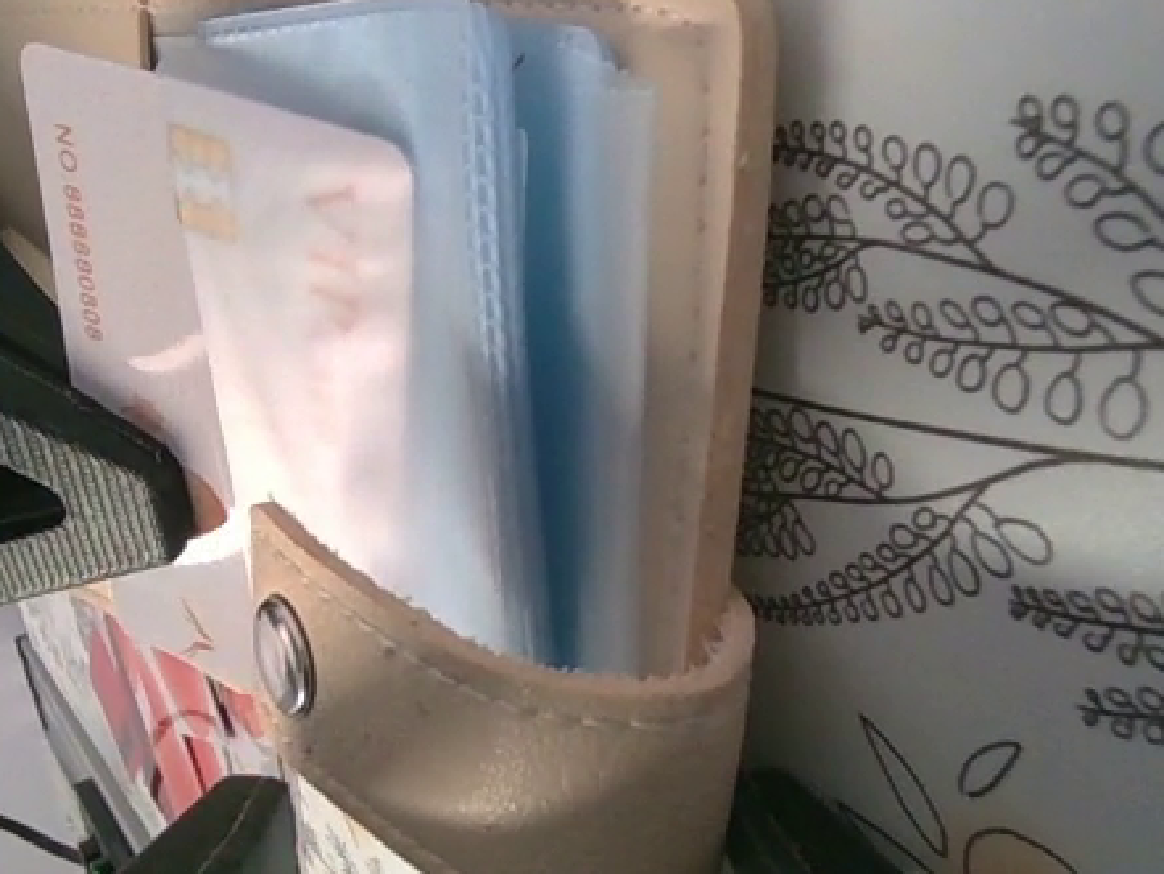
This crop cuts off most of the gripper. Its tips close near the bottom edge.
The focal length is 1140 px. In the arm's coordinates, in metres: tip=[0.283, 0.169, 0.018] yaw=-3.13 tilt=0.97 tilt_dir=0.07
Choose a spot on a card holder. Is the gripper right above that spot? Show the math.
Card holder: pixel (537, 777)
Where the gripper would land: (521, 833)
Gap right in the image ≈ 0.007 m
Gap up in the image ≈ 0.014 m
Image right, in the arm's axes = (cos(yaw), sin(yaw)) = (cos(-3.13), sin(-3.13)) = (-1.000, -0.012)
Image up, in the arm's axes = (-sin(yaw), cos(yaw)) = (0.012, -1.000)
Move = gap right * image right + gap up * image up = 0.007 * (-1.000, -0.012) + 0.014 * (0.012, -1.000) = (-0.007, -0.014) m
Target = tip + move = (0.283, 0.169) + (-0.007, -0.014) = (0.276, 0.155) m
Distance to move = sqrt((-0.007)^2 + (-0.014)^2) = 0.016 m
Lined up (within 0.02 m)? 0.016 < 0.02, so yes
